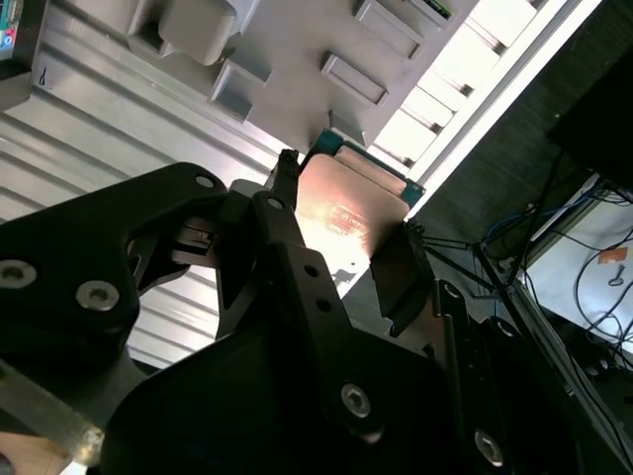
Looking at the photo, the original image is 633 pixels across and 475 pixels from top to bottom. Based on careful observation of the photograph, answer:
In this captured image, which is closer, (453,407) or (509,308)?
(453,407)

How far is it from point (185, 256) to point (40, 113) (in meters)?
0.35

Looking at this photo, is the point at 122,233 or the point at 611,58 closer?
the point at 122,233

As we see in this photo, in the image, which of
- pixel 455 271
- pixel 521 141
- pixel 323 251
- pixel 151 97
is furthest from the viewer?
pixel 455 271

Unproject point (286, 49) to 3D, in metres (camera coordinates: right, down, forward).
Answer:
(-0.023, -0.150, 0.316)

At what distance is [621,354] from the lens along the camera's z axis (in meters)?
1.59

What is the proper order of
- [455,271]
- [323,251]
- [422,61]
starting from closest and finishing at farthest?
[323,251] → [422,61] → [455,271]

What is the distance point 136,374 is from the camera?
65 mm

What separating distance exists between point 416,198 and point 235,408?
103mm

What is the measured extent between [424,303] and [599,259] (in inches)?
59.75

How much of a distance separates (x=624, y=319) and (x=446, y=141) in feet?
5.21

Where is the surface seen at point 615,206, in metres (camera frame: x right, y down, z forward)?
(0.924, -0.090, 1.191)

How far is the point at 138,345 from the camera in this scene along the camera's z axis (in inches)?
20.37

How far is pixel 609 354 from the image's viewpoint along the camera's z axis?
5.376 feet

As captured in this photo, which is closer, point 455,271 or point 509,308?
point 509,308

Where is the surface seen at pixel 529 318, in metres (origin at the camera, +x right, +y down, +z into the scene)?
(0.593, 0.227, 1.074)

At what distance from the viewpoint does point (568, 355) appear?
3.591 ft

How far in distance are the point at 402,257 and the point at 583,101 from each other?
1.32 meters

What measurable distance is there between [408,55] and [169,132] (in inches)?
8.64

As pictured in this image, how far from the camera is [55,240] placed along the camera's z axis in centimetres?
6.8

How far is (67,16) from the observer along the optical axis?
1.014 ft

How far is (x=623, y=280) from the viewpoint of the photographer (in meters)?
1.37

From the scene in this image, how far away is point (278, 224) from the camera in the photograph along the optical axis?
0.10 meters
